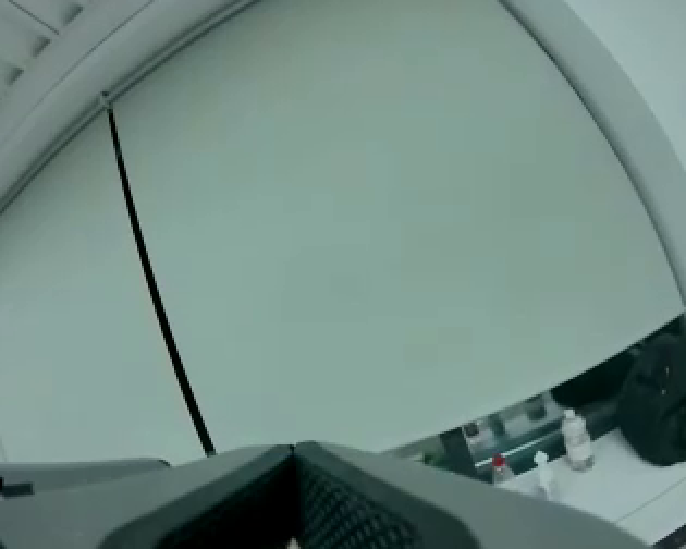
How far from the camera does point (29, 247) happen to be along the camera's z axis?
1367 millimetres

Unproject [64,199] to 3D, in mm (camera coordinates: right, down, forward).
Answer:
(-1425, -406, 1327)

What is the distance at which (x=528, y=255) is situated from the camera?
964 millimetres

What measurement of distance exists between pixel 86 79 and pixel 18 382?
5.754 feet

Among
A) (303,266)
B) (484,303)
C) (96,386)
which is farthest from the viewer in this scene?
(96,386)

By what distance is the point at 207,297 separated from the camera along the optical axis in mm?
1144

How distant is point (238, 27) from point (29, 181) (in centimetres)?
151.7

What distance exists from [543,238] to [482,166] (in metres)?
0.292

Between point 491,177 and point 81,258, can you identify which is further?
point 81,258

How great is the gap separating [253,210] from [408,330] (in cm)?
67.1

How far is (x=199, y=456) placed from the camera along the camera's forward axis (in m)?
1.090

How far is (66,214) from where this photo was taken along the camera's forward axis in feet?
4.320

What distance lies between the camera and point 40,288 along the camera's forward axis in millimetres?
1323

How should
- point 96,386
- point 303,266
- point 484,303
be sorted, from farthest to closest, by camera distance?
1. point 96,386
2. point 303,266
3. point 484,303

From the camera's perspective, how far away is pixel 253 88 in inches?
46.70

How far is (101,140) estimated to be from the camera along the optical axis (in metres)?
1.304

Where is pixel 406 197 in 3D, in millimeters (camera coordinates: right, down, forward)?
(204, -247, 1046)

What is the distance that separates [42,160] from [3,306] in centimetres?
94.8

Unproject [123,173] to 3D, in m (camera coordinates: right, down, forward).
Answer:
(-0.984, -0.472, 1.261)

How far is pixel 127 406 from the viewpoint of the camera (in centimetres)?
116.6

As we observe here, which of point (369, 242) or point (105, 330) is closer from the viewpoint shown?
point (369, 242)

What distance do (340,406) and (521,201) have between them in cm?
86.4

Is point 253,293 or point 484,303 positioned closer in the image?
point 484,303
